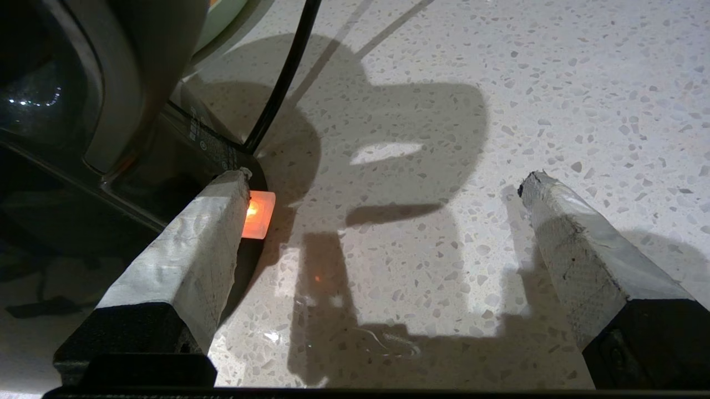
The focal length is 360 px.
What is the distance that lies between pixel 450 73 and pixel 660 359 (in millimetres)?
164

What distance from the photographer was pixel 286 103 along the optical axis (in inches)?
8.62

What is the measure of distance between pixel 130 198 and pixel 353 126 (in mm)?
121

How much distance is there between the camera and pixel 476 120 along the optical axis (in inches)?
6.90

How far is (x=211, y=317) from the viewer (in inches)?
3.68

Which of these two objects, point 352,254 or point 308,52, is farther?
point 308,52

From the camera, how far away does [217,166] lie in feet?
0.458

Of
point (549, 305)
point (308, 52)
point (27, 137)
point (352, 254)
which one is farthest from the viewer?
point (308, 52)

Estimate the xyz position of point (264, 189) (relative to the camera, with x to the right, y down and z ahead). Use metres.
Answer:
(-0.046, -0.008, 0.184)

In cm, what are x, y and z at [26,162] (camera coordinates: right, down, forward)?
(-7.6, -1.0, 8.2)

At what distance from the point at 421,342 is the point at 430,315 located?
11mm

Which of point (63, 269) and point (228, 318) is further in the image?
point (228, 318)

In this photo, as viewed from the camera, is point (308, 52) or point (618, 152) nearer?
point (618, 152)

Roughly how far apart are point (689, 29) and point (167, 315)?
0.801 ft

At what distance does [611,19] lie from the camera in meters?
0.185

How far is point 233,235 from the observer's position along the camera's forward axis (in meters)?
0.111

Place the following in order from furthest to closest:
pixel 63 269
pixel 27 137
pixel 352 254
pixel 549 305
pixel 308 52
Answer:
1. pixel 308 52
2. pixel 352 254
3. pixel 549 305
4. pixel 63 269
5. pixel 27 137

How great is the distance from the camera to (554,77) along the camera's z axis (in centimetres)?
17.6

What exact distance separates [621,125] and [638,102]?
15mm

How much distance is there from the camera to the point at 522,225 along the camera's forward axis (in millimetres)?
146

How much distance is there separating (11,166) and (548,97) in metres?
0.199

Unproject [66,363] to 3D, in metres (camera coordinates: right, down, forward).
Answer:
(-0.052, 0.029, 0.063)

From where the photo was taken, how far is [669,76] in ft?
0.521
